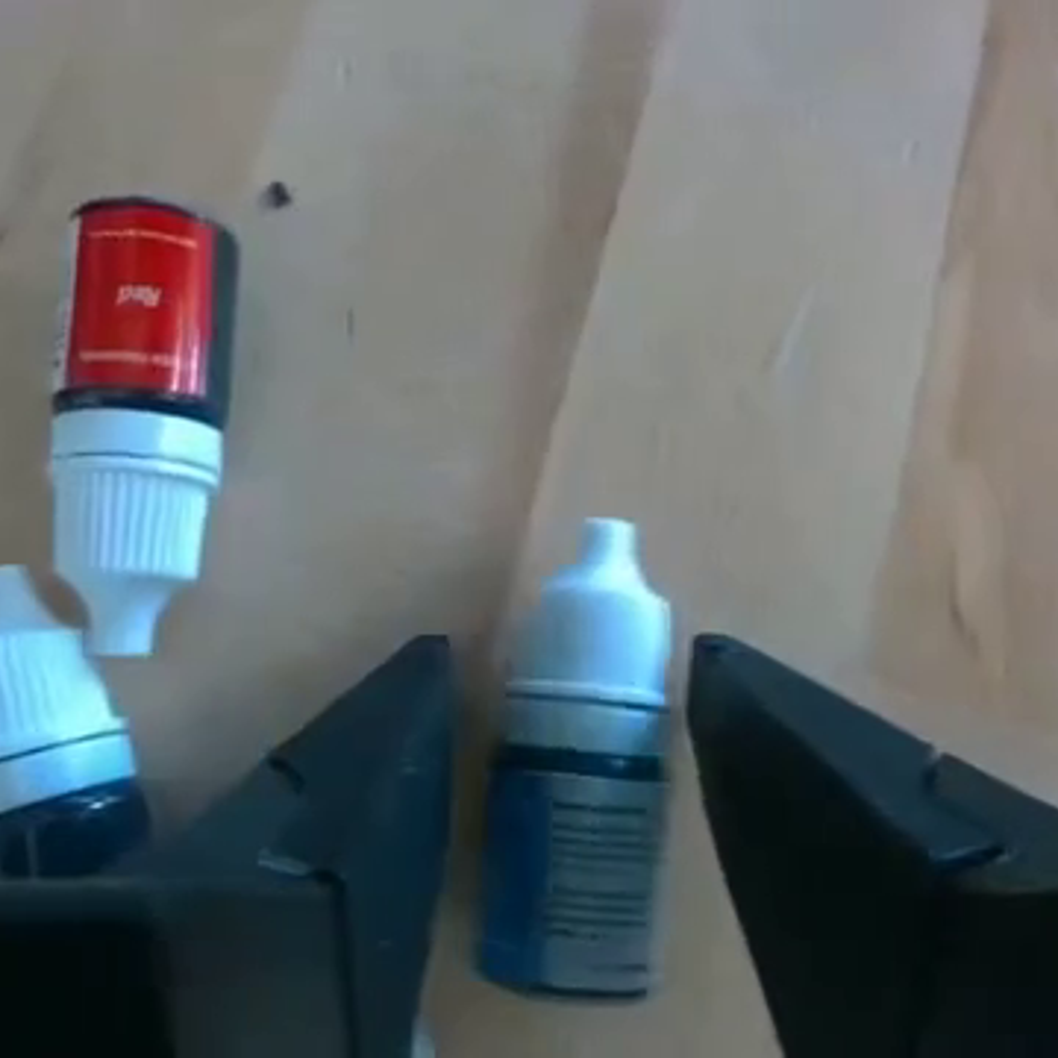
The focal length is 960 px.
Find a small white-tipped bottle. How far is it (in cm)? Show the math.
Pixel: (580, 777)
Edges: (563, 994), (596, 519)
Size in pixels = sqrt((596 - 563)^2 + (994 - 519)^2) = 476 px
True size: about 4.9 cm
Depth = focal length * true size / size in pixels = 960 * 4.9 / 476 = 9.9 cm
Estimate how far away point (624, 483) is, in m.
0.117
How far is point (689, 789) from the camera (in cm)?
10.9
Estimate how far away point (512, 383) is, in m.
0.118
